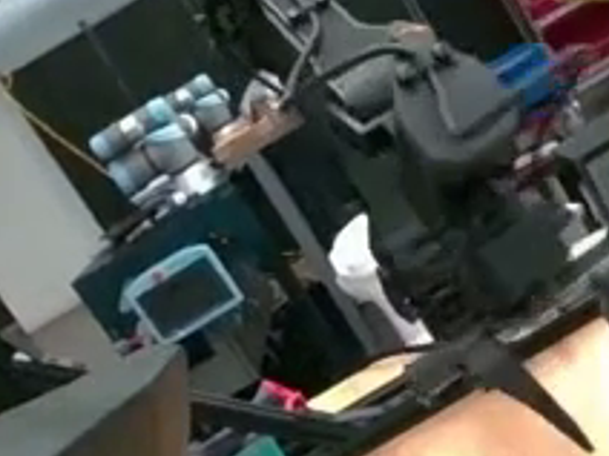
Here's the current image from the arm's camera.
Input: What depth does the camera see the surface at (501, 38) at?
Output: 188.7 in
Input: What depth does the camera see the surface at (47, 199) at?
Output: 208.7 in
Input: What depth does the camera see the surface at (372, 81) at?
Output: 22.7 in
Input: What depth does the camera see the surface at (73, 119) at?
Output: 204.1 in
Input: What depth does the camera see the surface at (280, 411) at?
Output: 33.1 in
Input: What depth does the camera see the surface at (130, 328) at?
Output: 118.0 in
